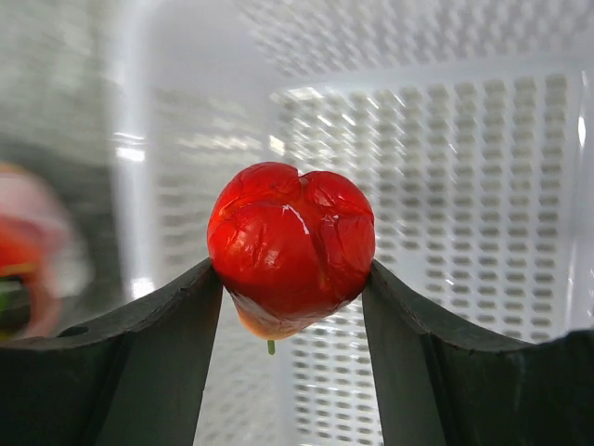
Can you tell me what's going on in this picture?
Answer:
A gripper with dark fingers is holding a shiny, rounded red object above a white plastic bin with a perforated bottom, with another blurry reddish object off to the left.
The item at <290, 243> width? Answer in a sentence.
Answer:
Width-wise, the item at <290, 243> comes in at 5.7 cm.
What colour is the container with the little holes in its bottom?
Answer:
White
Depth estimate for the item at <290, 243>, please. Answer in a sentence.
Answer:
The item at <290, 243> is at a depth of 11.2 cm.
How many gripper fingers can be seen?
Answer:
Two
